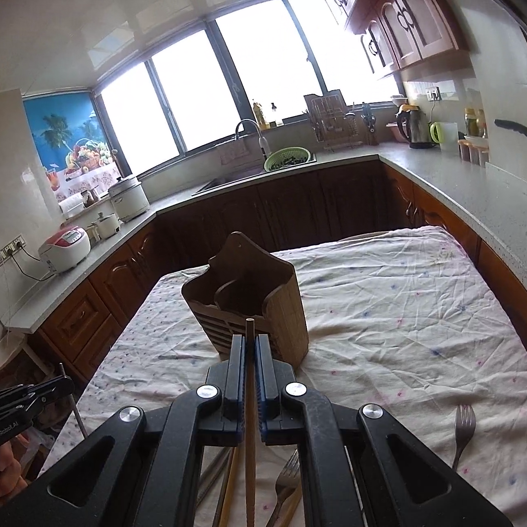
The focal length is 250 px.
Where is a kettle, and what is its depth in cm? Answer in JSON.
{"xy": [412, 122], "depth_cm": 95.6}
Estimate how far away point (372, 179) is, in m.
1.156
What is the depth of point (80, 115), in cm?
161.1
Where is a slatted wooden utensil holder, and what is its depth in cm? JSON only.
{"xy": [244, 282], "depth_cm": 32.7}
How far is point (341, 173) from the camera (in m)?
1.194
